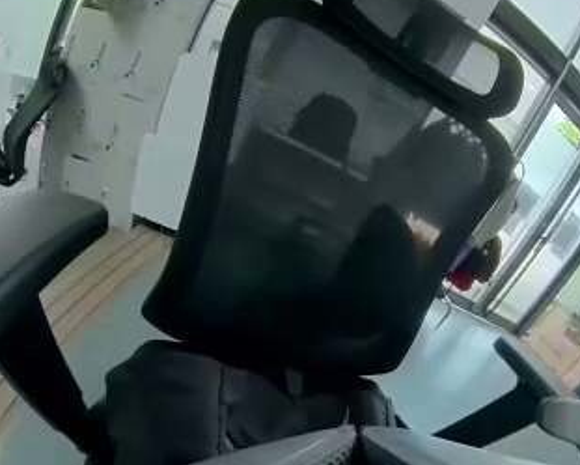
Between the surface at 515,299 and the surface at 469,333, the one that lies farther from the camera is the surface at 515,299.
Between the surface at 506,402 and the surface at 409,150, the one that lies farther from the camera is the surface at 409,150.
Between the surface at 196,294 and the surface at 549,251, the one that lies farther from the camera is the surface at 549,251.
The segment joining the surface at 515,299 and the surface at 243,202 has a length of 135.0 inches.
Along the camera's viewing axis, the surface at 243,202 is 16.7 inches out.
